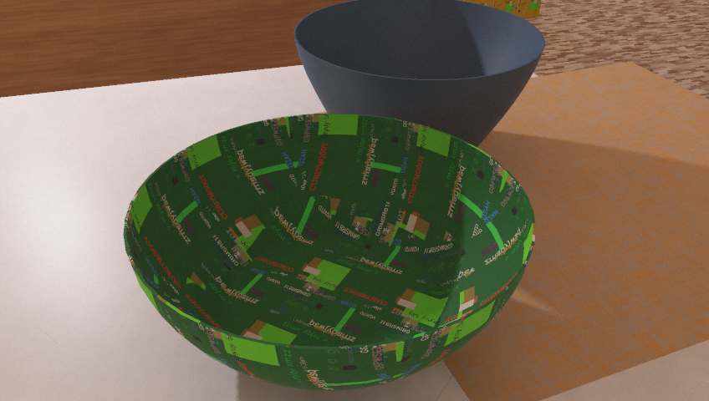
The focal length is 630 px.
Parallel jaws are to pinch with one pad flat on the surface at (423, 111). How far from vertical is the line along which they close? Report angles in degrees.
70°
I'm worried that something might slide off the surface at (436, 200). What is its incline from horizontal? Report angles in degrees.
57°
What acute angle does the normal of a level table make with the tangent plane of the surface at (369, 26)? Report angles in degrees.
19°
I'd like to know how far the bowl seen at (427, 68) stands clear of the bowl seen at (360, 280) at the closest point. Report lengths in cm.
1.6cm
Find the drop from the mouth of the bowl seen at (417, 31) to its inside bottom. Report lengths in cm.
7.8cm
